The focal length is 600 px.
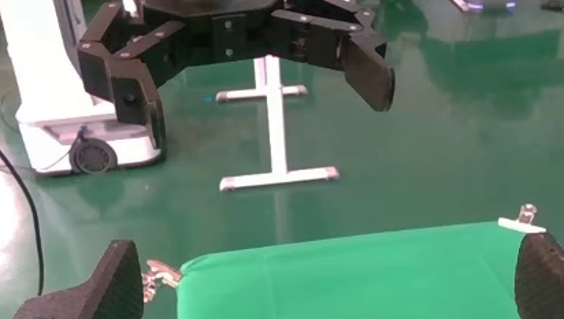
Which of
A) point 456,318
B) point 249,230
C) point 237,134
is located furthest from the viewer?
point 237,134

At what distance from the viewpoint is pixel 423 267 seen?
34.99 inches

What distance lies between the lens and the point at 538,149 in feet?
4.139

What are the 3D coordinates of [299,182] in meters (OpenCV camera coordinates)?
(0.033, 0.048, 1.171)

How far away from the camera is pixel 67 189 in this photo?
1.167 m

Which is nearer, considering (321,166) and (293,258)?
(293,258)

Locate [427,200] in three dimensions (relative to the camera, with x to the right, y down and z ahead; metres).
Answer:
(0.268, 0.077, 1.094)

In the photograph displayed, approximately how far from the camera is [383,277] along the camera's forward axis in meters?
0.873

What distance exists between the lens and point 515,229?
970 mm

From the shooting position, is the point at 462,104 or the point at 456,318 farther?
the point at 462,104

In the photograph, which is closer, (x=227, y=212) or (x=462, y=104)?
(x=227, y=212)

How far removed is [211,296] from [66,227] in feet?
1.160

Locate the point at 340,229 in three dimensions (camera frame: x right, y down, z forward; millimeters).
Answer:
(100, 122, 1022)

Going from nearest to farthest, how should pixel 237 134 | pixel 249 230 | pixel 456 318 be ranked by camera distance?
1. pixel 456 318
2. pixel 249 230
3. pixel 237 134

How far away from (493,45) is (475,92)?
420mm

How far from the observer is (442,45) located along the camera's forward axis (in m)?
1.931

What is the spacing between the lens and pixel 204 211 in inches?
42.69

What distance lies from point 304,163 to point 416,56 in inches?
30.42

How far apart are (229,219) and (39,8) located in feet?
1.666

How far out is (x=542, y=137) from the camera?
1.315m

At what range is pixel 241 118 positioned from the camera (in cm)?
145.4

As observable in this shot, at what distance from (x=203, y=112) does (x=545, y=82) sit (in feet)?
2.982

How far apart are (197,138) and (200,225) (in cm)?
35.5
